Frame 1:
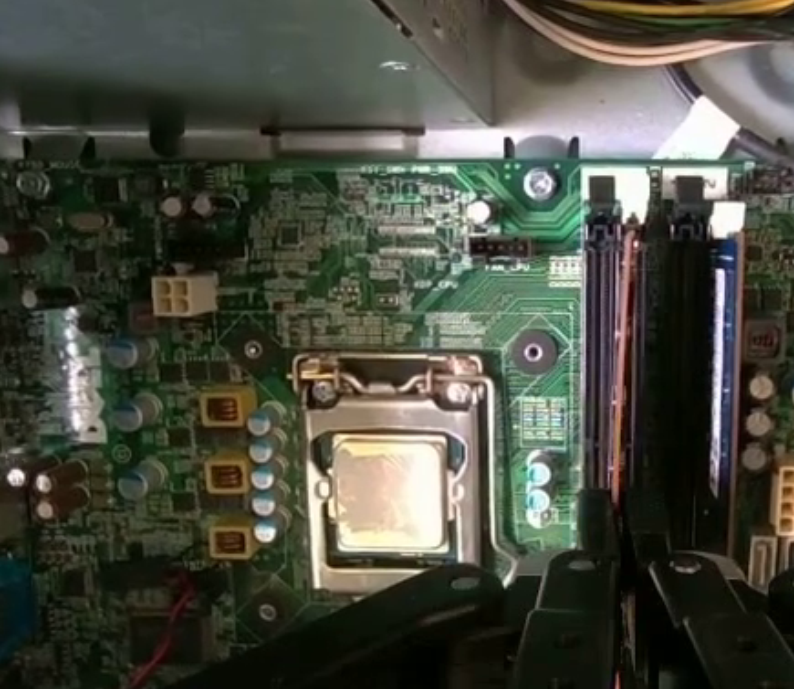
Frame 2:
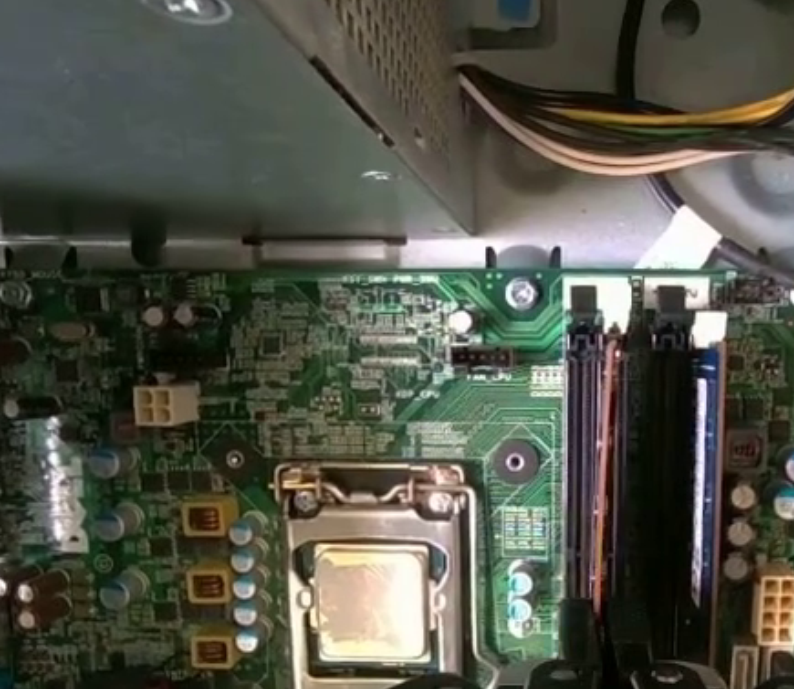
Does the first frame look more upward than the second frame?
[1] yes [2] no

[2]

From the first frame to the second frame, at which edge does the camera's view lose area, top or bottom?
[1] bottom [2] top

[1]

